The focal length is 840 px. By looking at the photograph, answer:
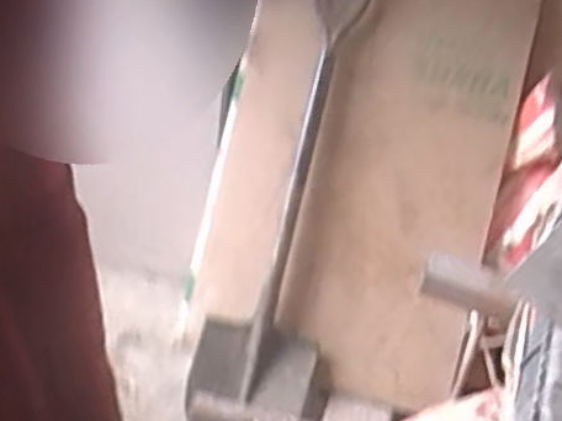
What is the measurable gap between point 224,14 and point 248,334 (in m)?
0.62

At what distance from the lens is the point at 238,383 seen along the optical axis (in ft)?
5.10

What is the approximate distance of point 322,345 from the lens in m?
1.59

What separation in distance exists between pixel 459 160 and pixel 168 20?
659mm

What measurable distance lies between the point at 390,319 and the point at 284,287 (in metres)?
0.20

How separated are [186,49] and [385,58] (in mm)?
429

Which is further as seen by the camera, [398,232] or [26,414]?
[398,232]

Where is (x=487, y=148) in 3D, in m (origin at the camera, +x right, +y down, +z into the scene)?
(0.362, -0.108, 1.485)

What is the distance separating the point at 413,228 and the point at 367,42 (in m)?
0.34

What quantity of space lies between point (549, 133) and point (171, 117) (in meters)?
0.76

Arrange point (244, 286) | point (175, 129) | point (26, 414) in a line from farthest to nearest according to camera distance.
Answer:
1. point (175, 129)
2. point (244, 286)
3. point (26, 414)

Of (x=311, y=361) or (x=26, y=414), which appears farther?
(x=311, y=361)

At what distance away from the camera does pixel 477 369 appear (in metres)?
1.45

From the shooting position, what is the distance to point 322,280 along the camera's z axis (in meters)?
1.57

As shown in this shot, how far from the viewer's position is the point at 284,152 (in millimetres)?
1559

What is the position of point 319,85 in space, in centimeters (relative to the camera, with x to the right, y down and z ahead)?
(7.0, -22.5, 153.3)

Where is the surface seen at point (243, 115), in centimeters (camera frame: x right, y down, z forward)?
(-7.0, -17.8, 158.8)

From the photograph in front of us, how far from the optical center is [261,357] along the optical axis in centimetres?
153.8

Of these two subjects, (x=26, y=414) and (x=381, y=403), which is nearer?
(x=26, y=414)

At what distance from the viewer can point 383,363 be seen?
153.4cm

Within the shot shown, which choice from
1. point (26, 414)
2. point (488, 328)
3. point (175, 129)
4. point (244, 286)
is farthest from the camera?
point (175, 129)

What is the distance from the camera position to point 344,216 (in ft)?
5.10

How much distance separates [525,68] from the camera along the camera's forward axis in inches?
56.43
